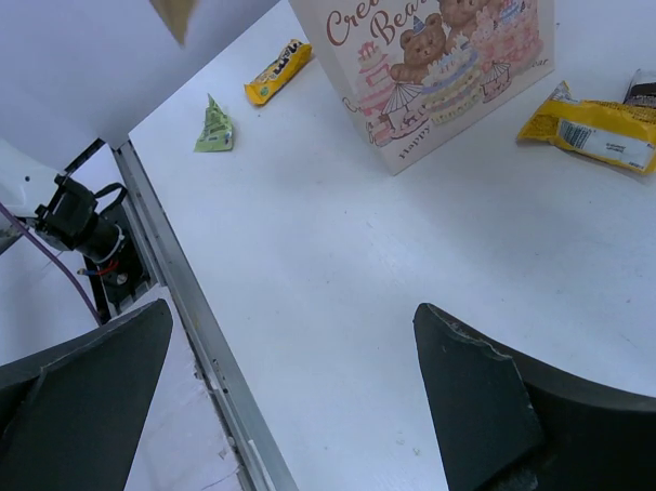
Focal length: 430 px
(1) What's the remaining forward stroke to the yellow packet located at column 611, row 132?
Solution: About 0.250 m, forward only.
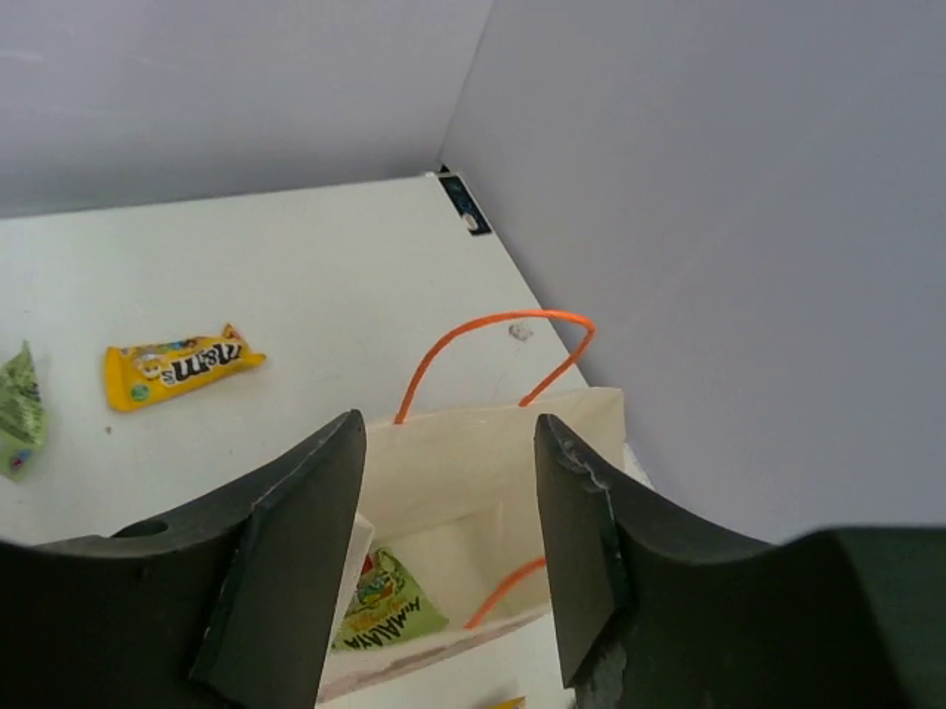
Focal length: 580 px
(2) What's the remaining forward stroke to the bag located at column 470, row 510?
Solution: About 0.157 m, forward only.
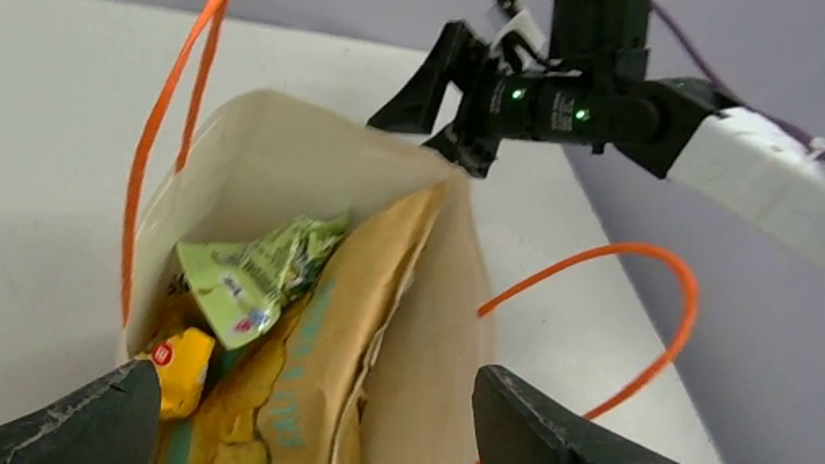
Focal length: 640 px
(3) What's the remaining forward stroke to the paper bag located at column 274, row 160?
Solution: About 0.185 m, forward only.
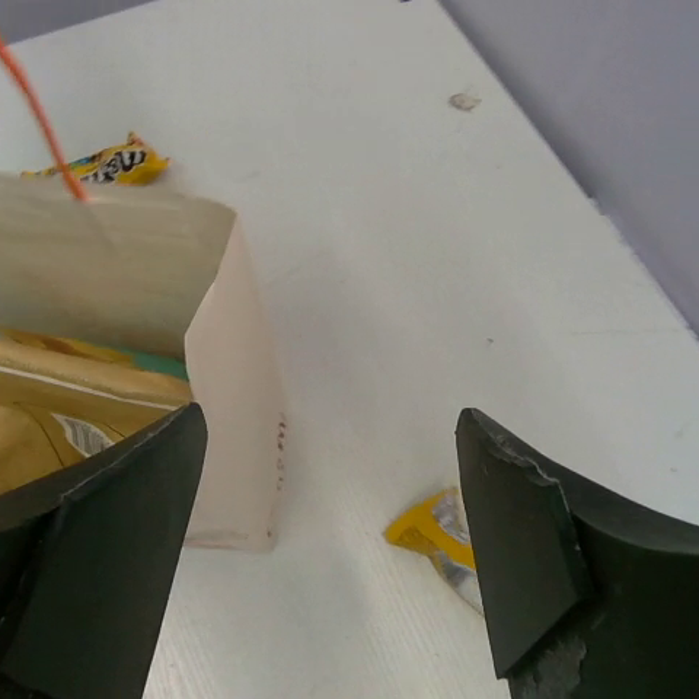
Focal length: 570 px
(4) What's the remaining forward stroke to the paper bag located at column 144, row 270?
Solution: About 0.118 m, forward only.
